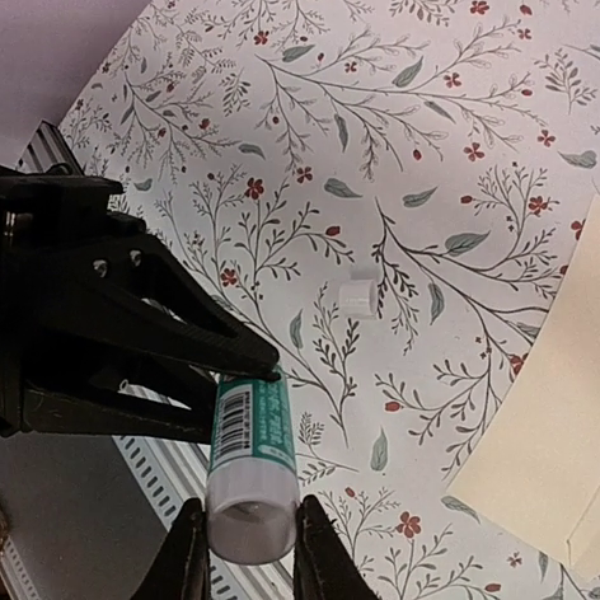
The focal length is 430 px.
Operator: Check the distance from my fingertips to the glue stick located at (253,492).
Robot: about 1.4 cm
Operator: Check the distance from my fingertips to the envelope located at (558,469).
Robot: about 23.2 cm
